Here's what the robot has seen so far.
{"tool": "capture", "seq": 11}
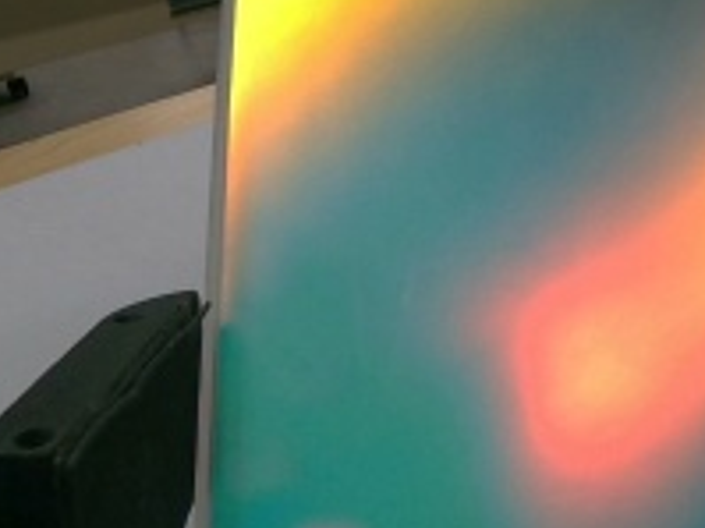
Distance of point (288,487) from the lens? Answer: 91 millimeters.
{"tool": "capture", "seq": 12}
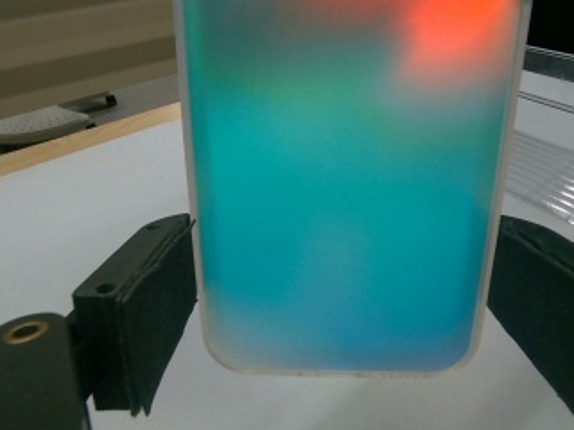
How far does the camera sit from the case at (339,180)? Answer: 82 millimeters.
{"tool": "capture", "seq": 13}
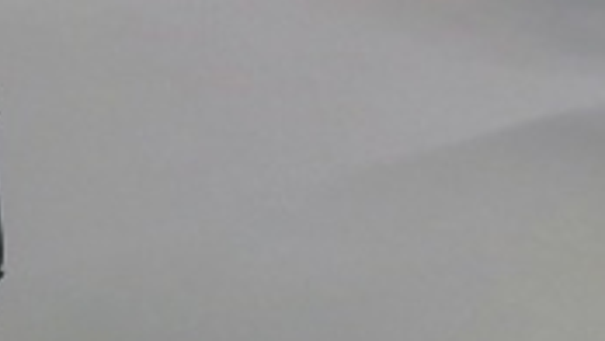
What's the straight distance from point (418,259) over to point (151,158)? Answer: 95 millimeters.
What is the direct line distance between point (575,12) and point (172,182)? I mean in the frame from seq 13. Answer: 232 millimeters.
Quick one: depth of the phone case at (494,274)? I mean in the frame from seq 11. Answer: 95 millimeters.
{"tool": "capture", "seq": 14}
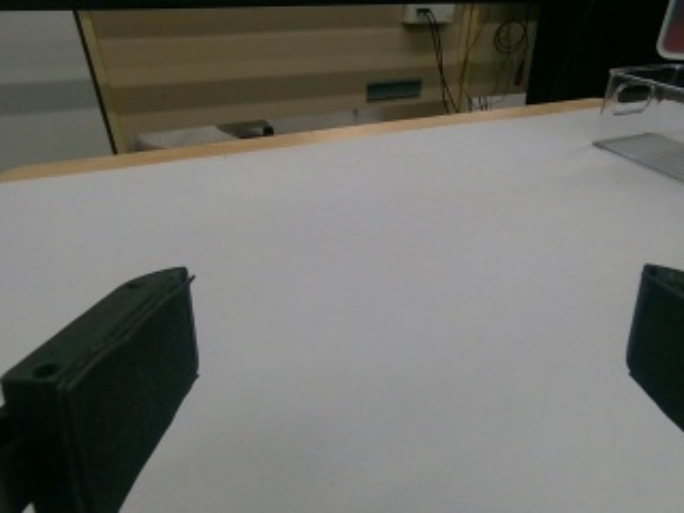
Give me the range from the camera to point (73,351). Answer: 64 millimeters.
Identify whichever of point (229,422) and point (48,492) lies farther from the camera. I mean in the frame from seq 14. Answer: Point (229,422).
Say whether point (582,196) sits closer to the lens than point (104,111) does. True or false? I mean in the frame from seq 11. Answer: True.
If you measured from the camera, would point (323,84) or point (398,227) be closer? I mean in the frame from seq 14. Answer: Point (398,227).
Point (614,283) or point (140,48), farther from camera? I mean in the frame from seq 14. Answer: Point (140,48).
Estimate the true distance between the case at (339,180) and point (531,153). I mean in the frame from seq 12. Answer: 309 millimeters.
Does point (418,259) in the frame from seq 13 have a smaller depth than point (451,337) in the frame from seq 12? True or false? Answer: False.
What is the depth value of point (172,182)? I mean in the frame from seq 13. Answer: 251 millimeters.
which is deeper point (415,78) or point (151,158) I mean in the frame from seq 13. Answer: Point (415,78).
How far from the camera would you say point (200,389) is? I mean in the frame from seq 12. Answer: 181 millimeters.
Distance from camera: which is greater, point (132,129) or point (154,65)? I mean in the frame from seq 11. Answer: Point (154,65).
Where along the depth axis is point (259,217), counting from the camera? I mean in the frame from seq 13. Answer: 242 millimeters.
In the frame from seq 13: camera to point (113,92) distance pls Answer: 287 millimeters.
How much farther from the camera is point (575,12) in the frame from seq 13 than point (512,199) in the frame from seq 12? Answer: 101 millimeters.
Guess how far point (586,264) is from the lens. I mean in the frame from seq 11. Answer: 94 millimeters.
